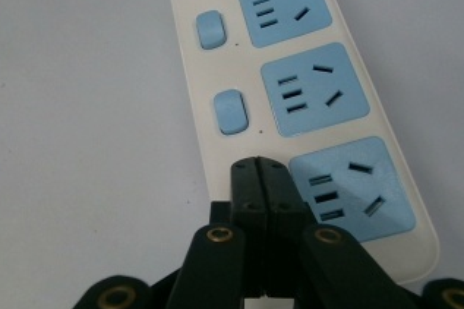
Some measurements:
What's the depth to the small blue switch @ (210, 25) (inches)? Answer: 5.5
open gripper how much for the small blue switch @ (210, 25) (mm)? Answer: 12
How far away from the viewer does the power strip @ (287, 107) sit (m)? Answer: 0.122
